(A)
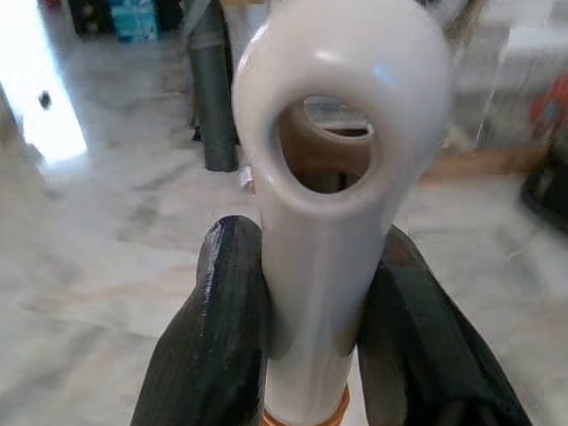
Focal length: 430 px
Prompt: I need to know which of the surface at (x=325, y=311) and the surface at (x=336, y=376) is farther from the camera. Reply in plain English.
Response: The surface at (x=336, y=376) is further away.

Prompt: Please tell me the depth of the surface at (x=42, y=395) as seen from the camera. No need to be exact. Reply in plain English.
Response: Its depth is about 890 millimetres.

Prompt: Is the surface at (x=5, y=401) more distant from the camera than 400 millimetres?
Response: Yes

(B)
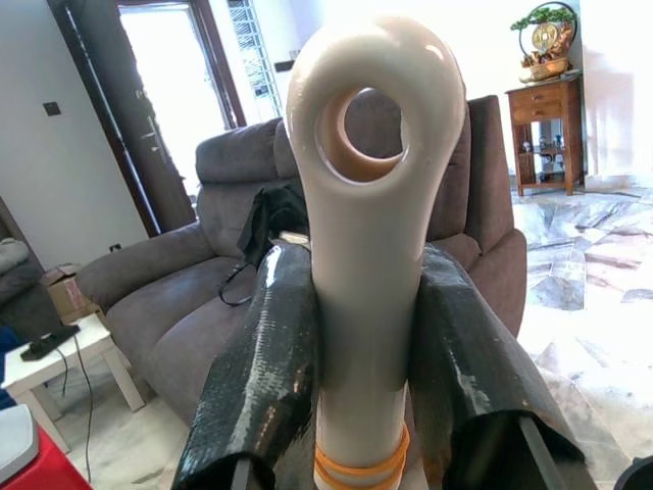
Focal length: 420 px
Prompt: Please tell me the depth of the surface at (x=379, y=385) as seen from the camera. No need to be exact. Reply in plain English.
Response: 85 millimetres.

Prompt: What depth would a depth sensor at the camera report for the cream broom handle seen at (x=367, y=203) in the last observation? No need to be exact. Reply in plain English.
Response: It's roughly 65 millimetres from the lens.

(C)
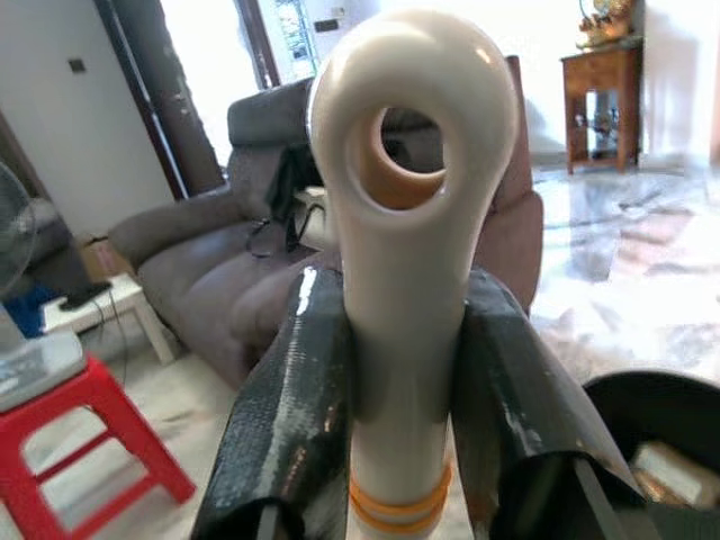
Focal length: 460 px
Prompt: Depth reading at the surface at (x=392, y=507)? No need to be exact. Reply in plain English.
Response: It's roughly 96 millimetres from the lens.

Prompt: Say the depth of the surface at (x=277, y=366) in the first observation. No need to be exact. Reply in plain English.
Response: I'd say 88 millimetres.

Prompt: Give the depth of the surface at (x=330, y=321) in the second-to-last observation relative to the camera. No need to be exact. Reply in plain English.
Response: Approximately 78 millimetres.

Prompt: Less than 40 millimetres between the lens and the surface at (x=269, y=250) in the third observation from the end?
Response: No

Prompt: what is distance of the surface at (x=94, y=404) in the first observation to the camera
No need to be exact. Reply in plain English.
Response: Approximately 878 millimetres.

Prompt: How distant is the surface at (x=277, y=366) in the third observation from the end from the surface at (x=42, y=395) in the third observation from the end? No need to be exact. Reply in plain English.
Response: I'd say 1016 millimetres.

